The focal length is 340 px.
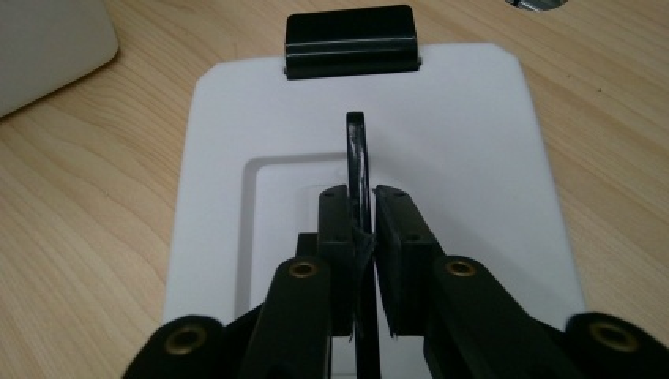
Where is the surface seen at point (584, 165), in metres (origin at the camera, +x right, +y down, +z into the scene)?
(0.129, -0.012, 0.175)

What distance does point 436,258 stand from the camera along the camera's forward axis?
74 mm

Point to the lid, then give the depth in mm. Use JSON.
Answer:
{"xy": [474, 158], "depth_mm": 158}

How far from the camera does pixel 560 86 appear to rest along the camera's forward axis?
0.19 meters

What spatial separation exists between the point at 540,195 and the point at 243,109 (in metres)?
0.15

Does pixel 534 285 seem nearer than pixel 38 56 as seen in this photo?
Yes

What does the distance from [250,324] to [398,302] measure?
32 mm

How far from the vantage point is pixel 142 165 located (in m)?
0.20

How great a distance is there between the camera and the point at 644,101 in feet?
0.60

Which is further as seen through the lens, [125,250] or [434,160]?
[125,250]

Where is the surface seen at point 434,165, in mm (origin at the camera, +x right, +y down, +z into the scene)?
(47, -11, 159)

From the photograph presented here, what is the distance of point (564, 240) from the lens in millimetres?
143

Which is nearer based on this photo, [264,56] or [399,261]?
[399,261]

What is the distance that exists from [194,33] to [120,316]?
178 millimetres

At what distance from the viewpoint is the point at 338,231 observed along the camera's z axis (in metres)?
0.08

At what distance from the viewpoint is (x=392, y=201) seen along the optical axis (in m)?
0.09

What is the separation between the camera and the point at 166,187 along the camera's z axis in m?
0.19

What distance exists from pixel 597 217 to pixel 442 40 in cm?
12.8
